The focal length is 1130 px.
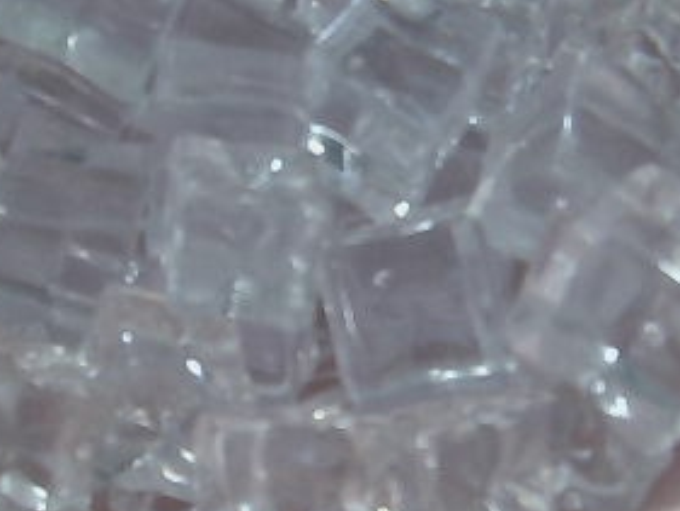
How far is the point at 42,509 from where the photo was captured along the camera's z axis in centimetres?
12.3

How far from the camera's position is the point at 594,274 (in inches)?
5.75

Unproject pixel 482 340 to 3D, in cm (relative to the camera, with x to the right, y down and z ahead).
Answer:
(1.8, 1.1, 14.6)

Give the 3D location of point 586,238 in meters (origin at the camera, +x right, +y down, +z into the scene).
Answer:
(0.031, -0.002, 0.148)

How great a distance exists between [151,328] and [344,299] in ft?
0.087

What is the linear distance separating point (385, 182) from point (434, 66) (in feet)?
0.060

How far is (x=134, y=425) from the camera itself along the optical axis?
13.4cm

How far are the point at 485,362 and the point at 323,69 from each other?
0.052 meters

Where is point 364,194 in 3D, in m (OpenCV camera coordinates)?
(0.003, -0.008, 0.162)

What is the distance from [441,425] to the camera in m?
0.131

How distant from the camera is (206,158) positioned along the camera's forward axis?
15.6cm

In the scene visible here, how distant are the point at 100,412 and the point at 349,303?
37 mm

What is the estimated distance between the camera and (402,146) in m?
0.164

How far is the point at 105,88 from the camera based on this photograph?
0.534ft

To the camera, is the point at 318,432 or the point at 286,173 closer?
the point at 318,432

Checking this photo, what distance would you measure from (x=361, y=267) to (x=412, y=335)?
1.2cm

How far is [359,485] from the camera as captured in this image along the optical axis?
0.128 metres

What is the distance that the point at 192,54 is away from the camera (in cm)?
16.6

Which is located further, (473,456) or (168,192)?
(168,192)

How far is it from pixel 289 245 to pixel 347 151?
1.9 cm

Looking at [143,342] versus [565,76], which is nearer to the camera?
[143,342]
